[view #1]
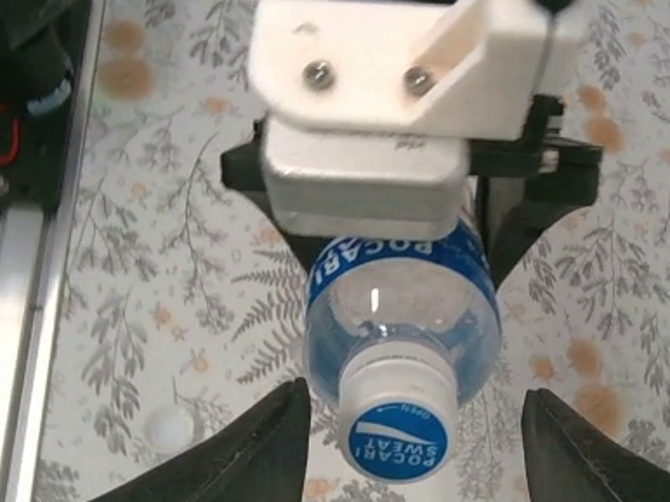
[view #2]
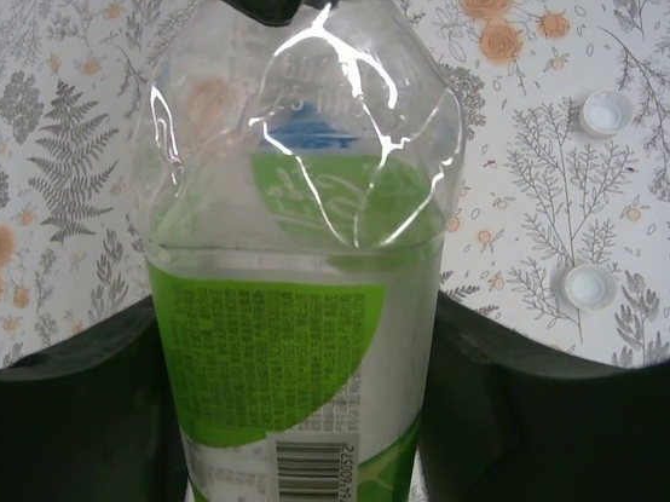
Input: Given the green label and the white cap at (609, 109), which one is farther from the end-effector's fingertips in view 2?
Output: the white cap
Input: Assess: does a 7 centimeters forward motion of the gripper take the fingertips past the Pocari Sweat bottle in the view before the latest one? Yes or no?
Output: yes
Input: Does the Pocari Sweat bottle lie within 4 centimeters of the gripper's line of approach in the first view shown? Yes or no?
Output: yes
